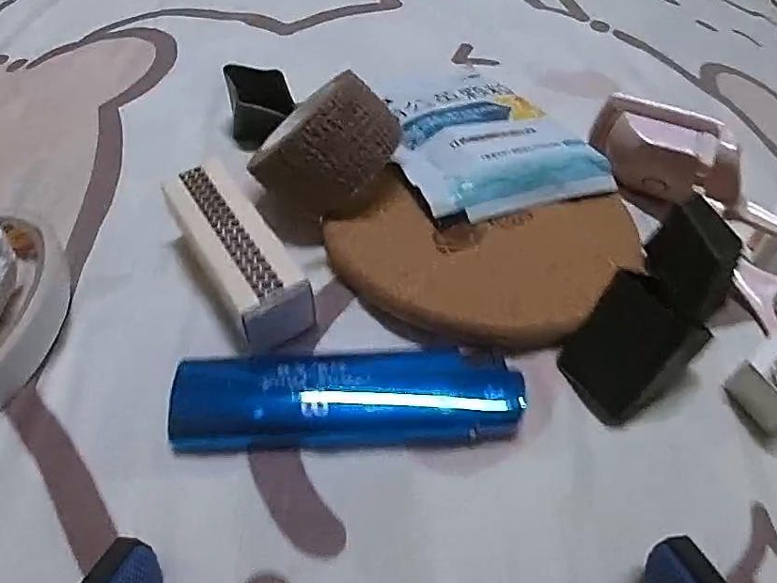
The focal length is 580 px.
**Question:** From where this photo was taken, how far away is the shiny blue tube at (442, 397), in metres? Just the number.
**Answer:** 0.13

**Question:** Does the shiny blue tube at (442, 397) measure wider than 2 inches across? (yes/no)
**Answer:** No.

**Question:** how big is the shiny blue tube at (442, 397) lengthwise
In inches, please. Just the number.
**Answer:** 3

